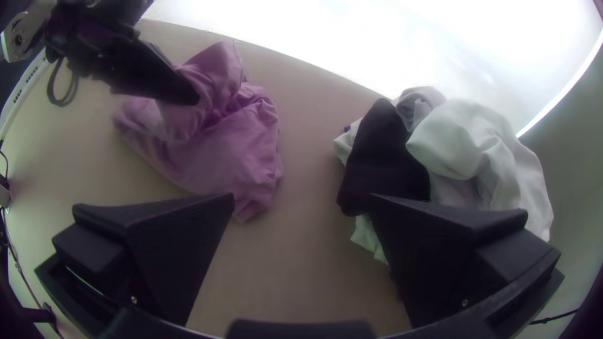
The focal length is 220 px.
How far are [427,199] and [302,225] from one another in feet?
0.51

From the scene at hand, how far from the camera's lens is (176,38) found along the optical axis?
400 millimetres

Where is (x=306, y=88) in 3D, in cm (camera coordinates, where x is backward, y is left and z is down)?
(-38.4, -0.7, -10.0)

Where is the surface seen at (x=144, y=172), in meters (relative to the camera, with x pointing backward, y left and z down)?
(-0.248, 0.226, 0.042)

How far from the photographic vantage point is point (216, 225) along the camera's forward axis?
84mm

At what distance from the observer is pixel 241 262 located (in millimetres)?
225

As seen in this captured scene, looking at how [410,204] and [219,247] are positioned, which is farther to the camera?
[219,247]

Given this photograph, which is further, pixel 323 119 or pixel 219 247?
pixel 323 119

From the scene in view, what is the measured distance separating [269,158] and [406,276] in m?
0.23

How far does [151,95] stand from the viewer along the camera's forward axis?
13.1 centimetres

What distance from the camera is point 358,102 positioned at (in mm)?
395

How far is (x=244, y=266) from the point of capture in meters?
0.22

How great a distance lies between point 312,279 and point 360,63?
46.8 cm

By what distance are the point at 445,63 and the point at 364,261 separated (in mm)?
479

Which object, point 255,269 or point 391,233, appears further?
point 255,269

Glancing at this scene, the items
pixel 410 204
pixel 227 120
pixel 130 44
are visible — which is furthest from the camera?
pixel 227 120

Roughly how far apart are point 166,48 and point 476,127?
56.3 centimetres

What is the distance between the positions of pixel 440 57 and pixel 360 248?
46.4 centimetres

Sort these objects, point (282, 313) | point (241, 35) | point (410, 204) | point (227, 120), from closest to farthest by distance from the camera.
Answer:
point (410, 204) < point (282, 313) < point (227, 120) < point (241, 35)

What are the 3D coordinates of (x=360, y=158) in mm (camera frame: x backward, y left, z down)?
(-251, -70, 18)

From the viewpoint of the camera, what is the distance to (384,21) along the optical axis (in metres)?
0.42

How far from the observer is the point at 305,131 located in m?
0.34

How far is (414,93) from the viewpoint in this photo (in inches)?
8.75
